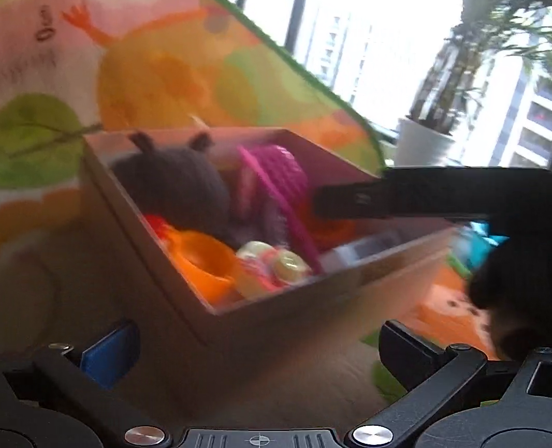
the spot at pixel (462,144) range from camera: 212 cm
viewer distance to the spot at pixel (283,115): 45 cm
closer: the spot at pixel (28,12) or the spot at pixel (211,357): the spot at pixel (211,357)
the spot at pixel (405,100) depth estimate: 236 cm
